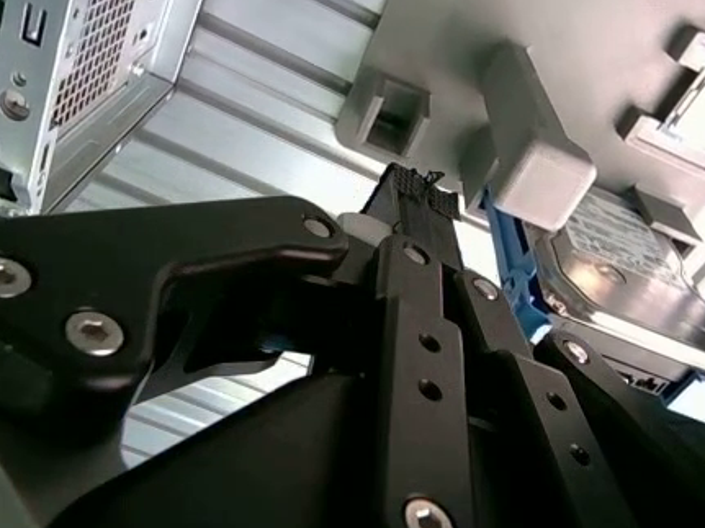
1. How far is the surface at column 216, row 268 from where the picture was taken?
94 millimeters
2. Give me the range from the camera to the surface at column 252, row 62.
354 millimeters
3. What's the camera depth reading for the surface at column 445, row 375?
89 millimeters
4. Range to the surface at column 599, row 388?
110 millimeters
